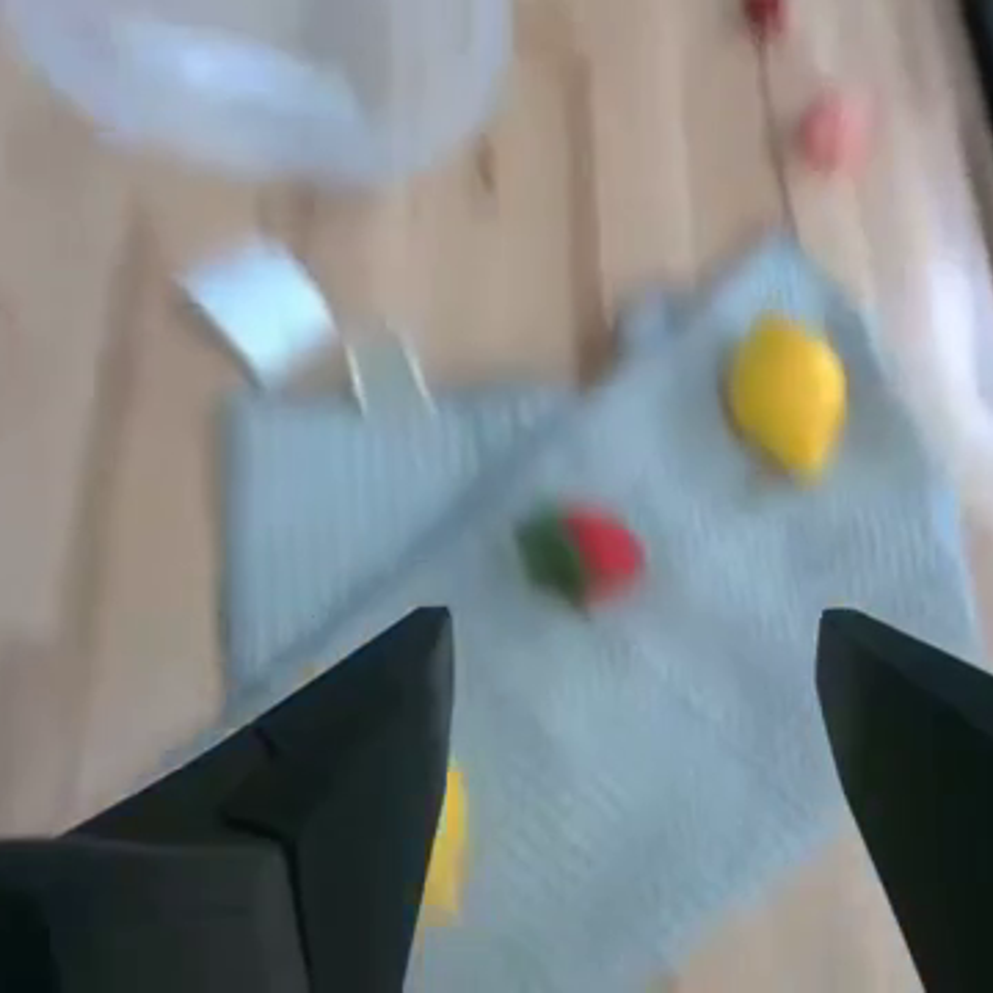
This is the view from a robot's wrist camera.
Query: After rotating the image 360 degrees, is the red toy strawberry at (575, 542) on the left or right of the yellow toy lemon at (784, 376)?
Result: left
Query: In a mirrored, selfie-style preview of this shot, which way from the red toy strawberry at (575, 542) is the yellow toy lemon: right or left?
Result: left
Query: If the photo were rotated 90 degrees clockwise, which would be further right: the yellow toy lemon or the red toy strawberry at (575, 542)?
Result: the yellow toy lemon
